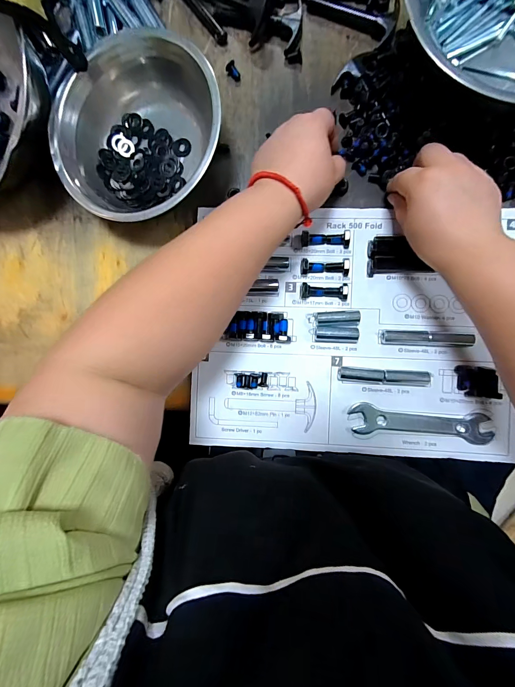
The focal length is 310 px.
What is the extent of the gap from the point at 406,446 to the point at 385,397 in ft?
0.20

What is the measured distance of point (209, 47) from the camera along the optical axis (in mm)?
367

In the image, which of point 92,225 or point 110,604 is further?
point 92,225

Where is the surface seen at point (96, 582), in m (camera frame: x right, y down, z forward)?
(-0.072, 0.107, 0.138)

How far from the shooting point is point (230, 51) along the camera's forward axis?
365 mm

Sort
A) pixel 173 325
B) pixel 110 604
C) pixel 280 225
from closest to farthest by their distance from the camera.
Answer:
1. pixel 110 604
2. pixel 173 325
3. pixel 280 225

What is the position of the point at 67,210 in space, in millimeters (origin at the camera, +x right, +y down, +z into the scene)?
(-236, -165, 381)

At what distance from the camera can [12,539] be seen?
0.13 meters

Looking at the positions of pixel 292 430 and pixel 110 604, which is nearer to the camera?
pixel 110 604

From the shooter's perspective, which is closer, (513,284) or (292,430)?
(513,284)

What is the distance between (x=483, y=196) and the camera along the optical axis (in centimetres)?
25.8

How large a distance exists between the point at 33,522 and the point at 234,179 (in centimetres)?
36.0

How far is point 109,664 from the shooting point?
0.12m

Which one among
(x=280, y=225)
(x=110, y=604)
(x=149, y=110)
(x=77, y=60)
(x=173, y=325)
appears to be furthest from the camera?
(x=149, y=110)

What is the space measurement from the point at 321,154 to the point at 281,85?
0.16 meters

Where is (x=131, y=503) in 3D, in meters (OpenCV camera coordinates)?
(-0.073, 0.092, 0.178)

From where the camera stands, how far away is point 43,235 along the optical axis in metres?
0.38

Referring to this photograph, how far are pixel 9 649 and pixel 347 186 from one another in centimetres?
41.9

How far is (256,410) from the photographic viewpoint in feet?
1.19

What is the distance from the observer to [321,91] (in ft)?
1.17

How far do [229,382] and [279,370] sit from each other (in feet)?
0.20

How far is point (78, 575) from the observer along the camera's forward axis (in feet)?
0.45

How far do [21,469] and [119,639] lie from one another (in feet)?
0.28
